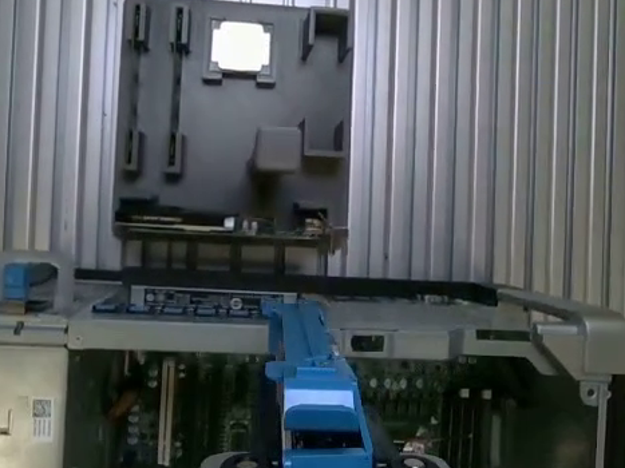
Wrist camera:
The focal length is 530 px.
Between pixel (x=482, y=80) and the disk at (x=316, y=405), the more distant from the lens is pixel (x=482, y=80).
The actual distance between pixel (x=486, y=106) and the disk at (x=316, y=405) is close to 45.2 cm.
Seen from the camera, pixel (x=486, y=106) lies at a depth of 50.7 cm.
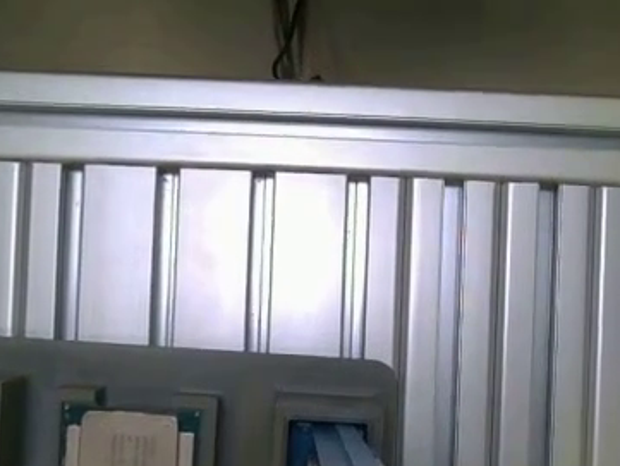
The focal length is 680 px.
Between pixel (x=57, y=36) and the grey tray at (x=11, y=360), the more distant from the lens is pixel (x=57, y=36).
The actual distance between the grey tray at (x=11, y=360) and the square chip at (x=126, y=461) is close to 6.4 cm.
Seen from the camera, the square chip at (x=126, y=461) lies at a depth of 24.7 cm.
